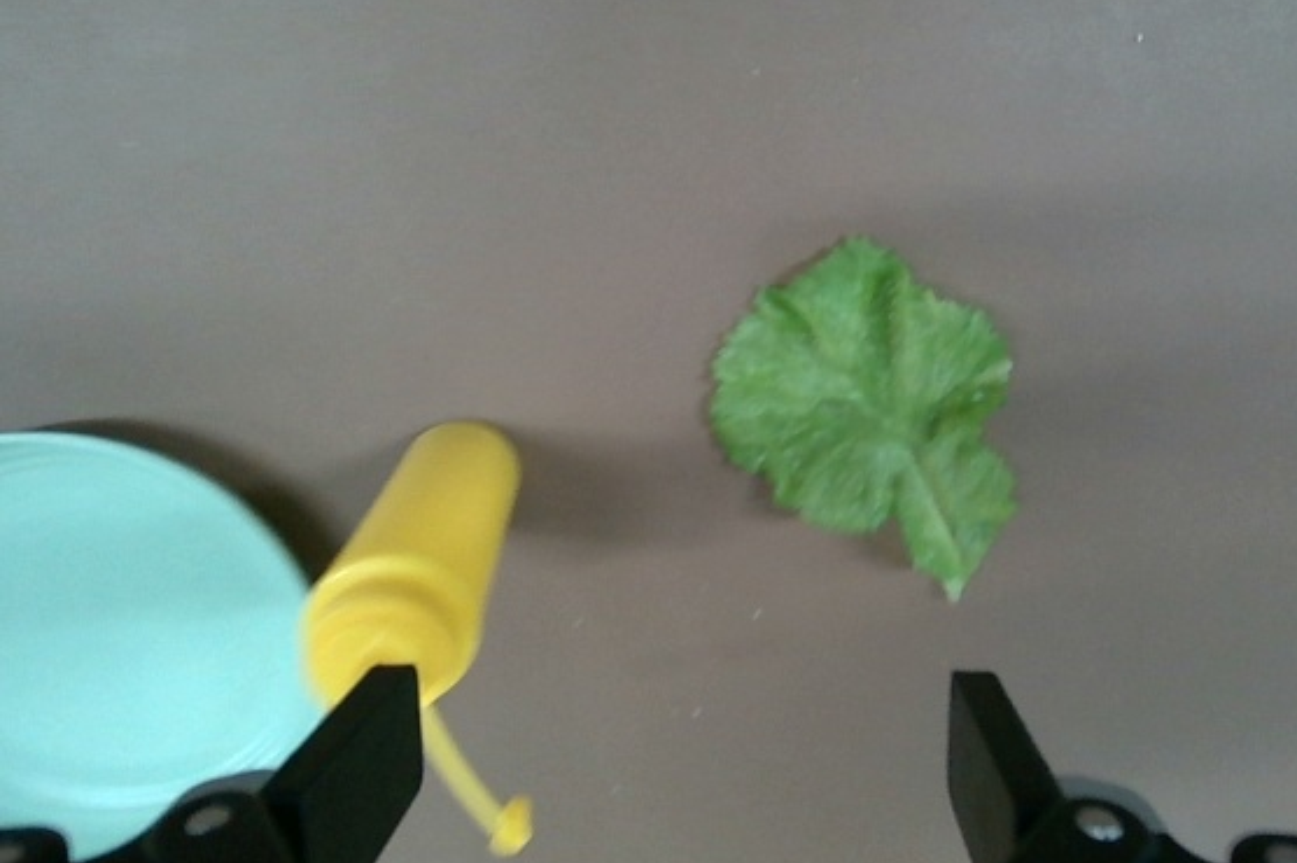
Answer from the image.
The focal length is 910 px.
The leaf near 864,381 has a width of 14.4 cm.
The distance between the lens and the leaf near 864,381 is 37.9 cm.
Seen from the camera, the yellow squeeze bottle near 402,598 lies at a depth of 24.1 cm.
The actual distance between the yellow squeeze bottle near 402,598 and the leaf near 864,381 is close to 20.5 cm.
